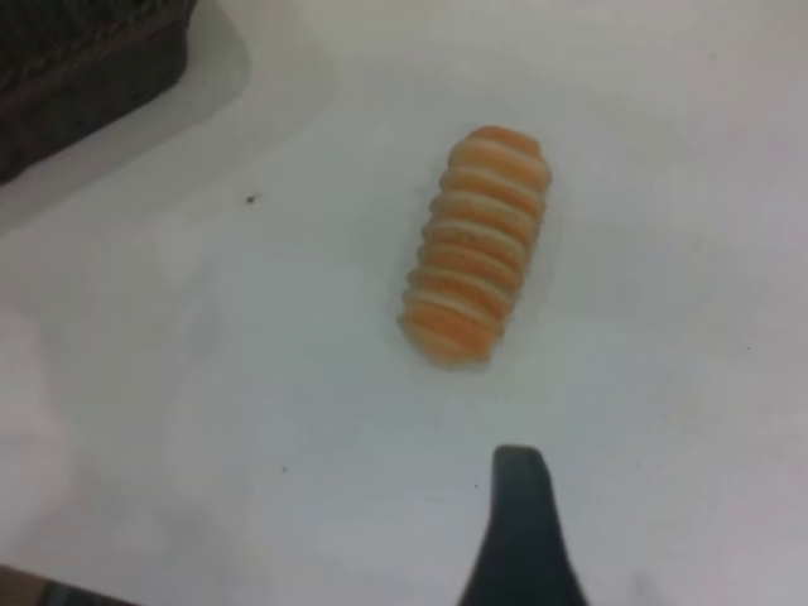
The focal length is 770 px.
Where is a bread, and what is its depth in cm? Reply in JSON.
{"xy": [479, 244], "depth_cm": 41.8}
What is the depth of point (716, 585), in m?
0.391
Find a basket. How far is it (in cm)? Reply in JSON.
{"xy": [89, 65], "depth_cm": 45.1}
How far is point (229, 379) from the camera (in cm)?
44.7
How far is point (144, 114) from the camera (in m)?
0.516
